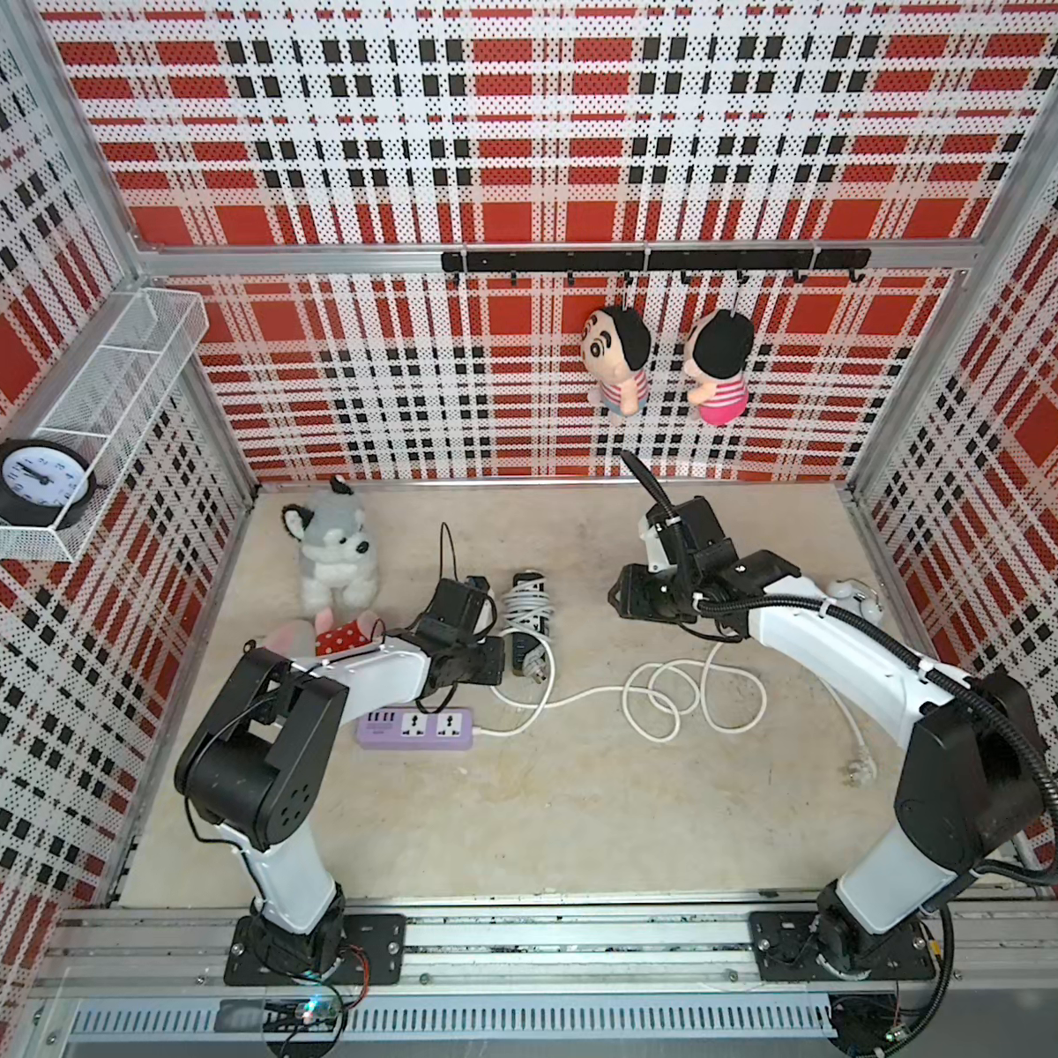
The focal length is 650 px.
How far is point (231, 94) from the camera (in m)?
0.776
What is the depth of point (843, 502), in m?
1.226
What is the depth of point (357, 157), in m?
0.829
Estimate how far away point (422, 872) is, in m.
0.805
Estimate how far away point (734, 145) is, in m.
0.821
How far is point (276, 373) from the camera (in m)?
1.087
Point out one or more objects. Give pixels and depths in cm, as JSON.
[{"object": "hanging doll striped shirt", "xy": [615, 341], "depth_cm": 92.9}, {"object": "black alarm clock", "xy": [48, 483], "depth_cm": 65.4}, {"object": "white wire mesh shelf", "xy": [136, 350], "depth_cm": 80.2}, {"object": "grey husky plush toy", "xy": [338, 575], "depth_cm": 99.7}, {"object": "black hook rail", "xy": [743, 260], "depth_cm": 90.9}, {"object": "hanging doll pink shirt", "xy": [715, 376], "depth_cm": 98.5}]
